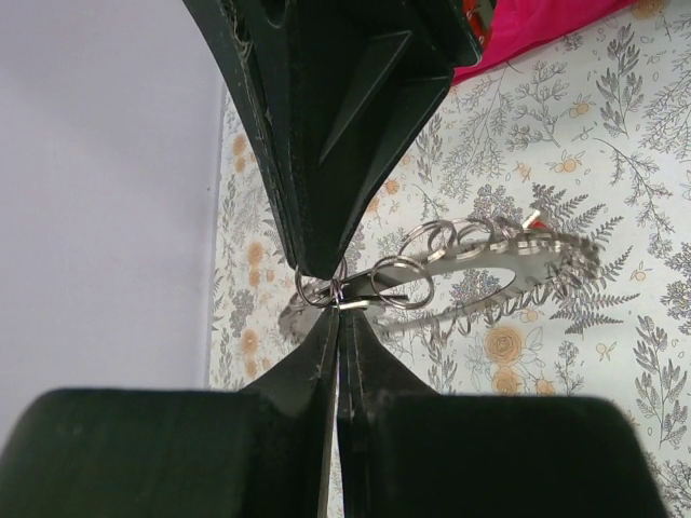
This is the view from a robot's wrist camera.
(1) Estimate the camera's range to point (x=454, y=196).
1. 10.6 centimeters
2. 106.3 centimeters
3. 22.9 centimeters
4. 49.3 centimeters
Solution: 4
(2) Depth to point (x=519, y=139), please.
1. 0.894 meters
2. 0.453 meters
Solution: 2
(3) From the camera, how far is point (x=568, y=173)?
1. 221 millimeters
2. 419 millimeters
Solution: 2
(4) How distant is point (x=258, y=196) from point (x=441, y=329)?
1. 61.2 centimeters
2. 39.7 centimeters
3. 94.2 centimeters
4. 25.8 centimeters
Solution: 2
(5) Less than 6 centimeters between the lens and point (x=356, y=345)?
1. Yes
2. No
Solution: 2
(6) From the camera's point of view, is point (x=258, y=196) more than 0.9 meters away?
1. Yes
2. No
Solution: 2
